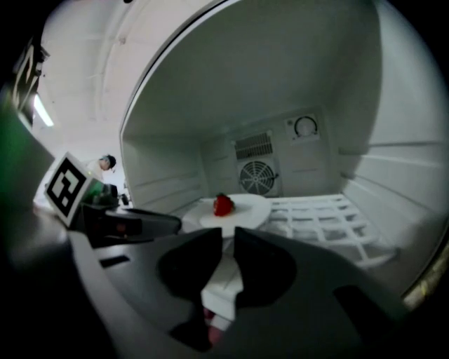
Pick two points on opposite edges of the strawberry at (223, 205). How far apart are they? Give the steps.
Physical size ~ 3.6 cm
Opposite edges: (213, 205), (233, 205)
Size in pixels = 233 - 213 = 20 px
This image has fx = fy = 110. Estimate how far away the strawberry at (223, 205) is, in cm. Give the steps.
Depth = focal length * physical size / size in pixels = 110 * 3.6 / 20 = 19.8 cm
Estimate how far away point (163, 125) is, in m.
0.170
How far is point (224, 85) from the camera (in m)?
0.107
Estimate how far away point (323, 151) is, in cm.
16.9
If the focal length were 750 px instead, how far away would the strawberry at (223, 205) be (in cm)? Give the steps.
Depth = focal length * physical size / size in pixels = 750 * 3.6 / 20 = 135.0 cm
